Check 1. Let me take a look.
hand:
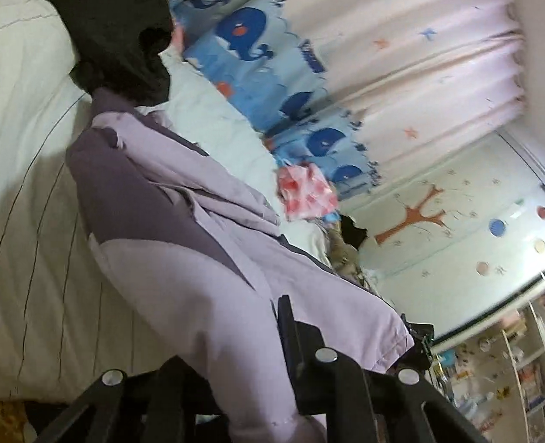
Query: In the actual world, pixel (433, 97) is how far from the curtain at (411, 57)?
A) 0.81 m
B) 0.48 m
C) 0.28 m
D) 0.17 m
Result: C
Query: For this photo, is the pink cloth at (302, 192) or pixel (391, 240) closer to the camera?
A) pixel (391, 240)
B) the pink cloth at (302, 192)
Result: B
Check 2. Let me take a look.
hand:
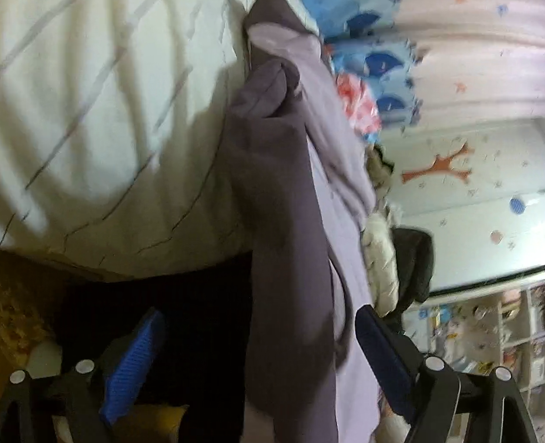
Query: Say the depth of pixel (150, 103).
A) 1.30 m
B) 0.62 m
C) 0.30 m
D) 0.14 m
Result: D
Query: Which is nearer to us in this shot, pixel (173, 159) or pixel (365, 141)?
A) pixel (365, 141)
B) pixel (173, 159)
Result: B
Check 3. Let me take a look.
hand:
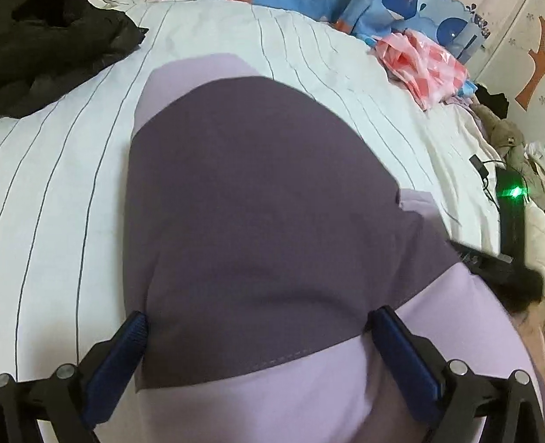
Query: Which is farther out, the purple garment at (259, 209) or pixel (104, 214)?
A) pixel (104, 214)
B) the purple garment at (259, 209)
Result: A
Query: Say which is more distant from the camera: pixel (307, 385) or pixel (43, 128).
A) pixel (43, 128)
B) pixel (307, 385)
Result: A
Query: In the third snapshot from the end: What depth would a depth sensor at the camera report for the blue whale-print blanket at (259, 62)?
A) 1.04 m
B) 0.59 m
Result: A
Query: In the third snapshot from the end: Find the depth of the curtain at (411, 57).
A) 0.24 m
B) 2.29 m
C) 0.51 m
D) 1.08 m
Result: D
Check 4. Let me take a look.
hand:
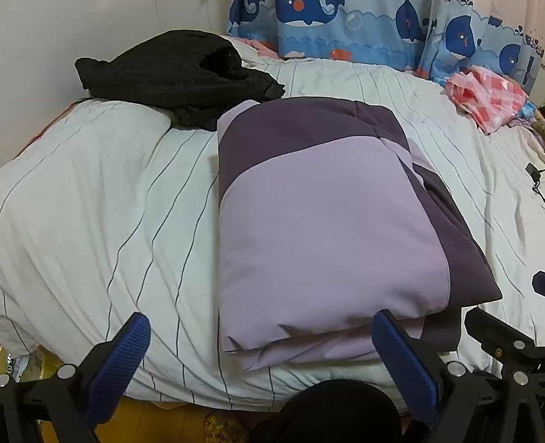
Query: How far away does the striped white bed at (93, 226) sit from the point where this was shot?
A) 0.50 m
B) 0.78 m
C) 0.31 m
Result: C
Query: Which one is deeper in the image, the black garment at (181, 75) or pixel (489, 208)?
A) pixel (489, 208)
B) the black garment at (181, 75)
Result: B
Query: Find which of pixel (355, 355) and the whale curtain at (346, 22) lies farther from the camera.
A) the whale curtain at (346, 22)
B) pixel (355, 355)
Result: A
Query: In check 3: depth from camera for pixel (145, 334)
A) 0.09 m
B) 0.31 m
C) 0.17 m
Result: A
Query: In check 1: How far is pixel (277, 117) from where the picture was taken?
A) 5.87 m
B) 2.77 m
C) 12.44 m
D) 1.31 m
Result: D
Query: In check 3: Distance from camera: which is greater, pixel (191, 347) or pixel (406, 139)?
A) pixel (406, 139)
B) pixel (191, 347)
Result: A
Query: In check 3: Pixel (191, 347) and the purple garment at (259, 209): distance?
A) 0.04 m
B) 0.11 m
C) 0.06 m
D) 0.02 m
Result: C
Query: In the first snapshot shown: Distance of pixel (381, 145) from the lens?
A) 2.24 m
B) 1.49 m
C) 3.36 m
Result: B
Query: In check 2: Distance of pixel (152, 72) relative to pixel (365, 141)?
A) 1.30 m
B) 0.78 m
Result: A
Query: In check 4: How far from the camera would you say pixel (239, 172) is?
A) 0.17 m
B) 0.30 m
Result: B
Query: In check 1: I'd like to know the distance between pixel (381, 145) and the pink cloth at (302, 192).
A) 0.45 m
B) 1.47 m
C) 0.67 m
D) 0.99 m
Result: C
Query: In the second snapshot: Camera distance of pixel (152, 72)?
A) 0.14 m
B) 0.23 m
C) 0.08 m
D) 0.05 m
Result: A
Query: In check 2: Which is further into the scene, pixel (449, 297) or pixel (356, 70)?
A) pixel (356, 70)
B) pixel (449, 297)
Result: B
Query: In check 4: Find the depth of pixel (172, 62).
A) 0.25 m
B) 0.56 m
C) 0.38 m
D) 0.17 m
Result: B
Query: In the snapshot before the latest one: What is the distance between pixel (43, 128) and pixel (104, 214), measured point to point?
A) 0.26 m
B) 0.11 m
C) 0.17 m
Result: C
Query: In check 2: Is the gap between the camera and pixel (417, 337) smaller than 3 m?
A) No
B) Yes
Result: B
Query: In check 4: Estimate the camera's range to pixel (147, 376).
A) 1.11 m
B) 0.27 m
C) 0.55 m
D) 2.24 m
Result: B
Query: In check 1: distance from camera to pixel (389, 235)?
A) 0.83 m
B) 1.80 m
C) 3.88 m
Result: B
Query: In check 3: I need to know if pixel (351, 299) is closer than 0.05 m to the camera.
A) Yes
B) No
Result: B
